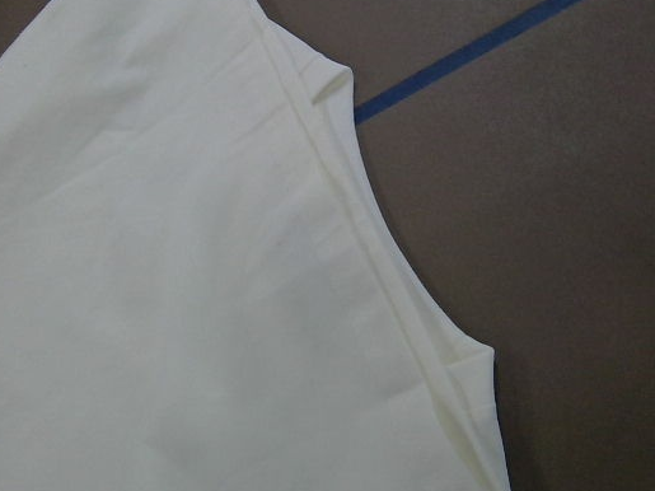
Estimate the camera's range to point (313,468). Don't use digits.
Ten inches
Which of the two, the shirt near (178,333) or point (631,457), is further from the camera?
The shirt near (178,333)
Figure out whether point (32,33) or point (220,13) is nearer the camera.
Point (220,13)
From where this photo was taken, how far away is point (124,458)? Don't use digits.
Twelve inches
